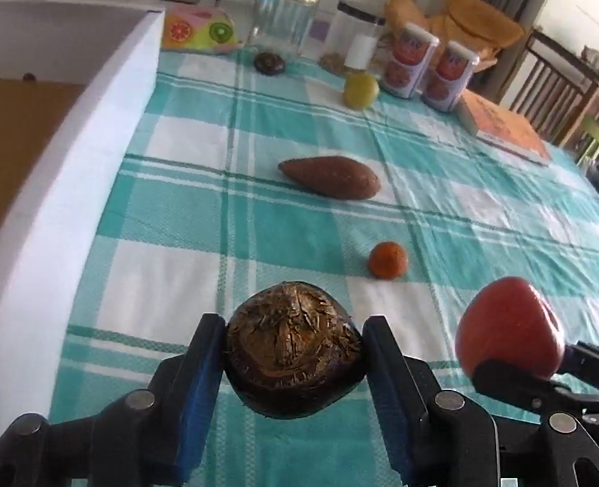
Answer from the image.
Query: The brown husked fruit @ <295, 358> — depth?
[1] 100 mm
[2] 65 mm
Result: 1
Query: In this picture, how far from the camera is the point at <247, 470>?
[1] 191 mm
[2] 104 mm
Result: 1
Query: How far is the brown husked fruit @ <295, 358> away from the point at <580, 246>?
[1] 294 mm
[2] 586 mm
Result: 2
Query: What's the spatial distance between the point at <177, 410> and the point at <497, 17>?
[1] 1358 mm
[2] 2634 mm
Result: 2
